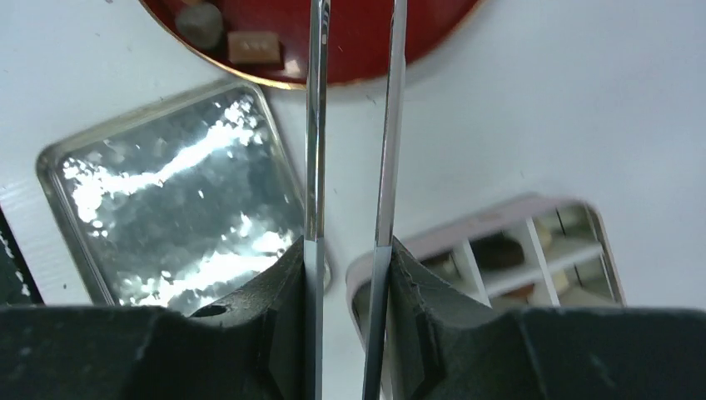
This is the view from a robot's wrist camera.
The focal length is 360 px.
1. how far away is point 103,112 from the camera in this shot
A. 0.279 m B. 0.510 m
A
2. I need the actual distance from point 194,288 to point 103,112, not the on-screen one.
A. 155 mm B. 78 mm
A
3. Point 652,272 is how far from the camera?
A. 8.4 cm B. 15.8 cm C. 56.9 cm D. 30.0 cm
D
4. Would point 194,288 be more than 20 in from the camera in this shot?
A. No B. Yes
A
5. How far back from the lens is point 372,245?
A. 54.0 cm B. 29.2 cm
B
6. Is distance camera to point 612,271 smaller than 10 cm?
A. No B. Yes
A
